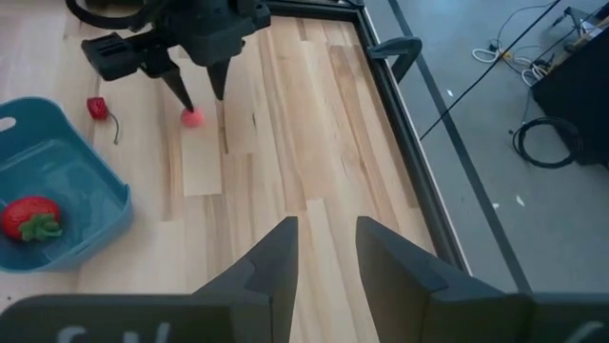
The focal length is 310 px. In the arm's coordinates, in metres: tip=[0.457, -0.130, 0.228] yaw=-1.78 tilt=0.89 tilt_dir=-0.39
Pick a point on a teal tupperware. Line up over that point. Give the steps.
Teal tupperware: at (52, 191)
Spot straight below the gripper: (262, 305)
Error right in the image ≈ -0.220 m
Error up in the image ≈ 0.098 m
Image right, in the arm's axes = (cos(yaw), sin(yaw)) = (cos(-1.78), sin(-1.78)) = (-0.208, -0.978)
Image up, in the arm's axes = (-sin(yaw), cos(yaw)) = (0.978, -0.208)
Move = error right × image right + error up × image up = -0.220 × (-0.208, -0.978) + 0.098 × (0.978, -0.208) = (0.142, 0.195) m
Goal = tip + move = (0.457, -0.130) + (0.142, 0.195) = (0.599, 0.065) m
Distance to move = √(0.142² + 0.195²) = 0.241 m
Lined up before the move (within 0.02 m)? 0.241 ≥ 0.02, so no
